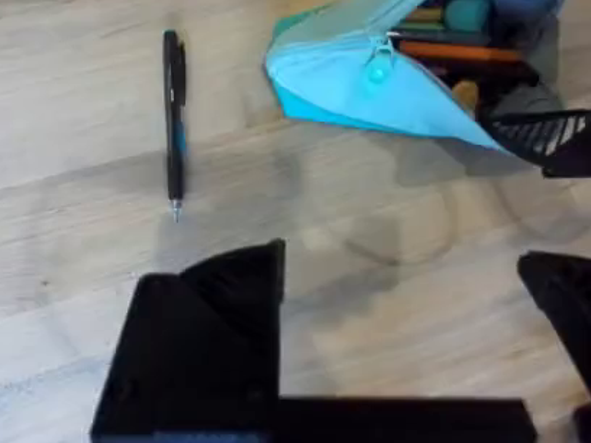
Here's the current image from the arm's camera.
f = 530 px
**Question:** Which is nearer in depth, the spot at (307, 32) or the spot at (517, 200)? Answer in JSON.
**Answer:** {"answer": "spot at (307, 32)"}

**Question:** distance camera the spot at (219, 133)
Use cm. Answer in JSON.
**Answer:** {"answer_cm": 41}

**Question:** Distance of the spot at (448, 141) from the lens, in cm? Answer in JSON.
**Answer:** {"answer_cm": 45}

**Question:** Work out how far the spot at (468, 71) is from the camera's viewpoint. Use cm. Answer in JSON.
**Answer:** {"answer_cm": 42}

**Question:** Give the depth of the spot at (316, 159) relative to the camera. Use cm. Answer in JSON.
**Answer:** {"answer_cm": 43}

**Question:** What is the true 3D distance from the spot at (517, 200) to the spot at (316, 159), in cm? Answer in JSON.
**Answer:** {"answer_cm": 19}

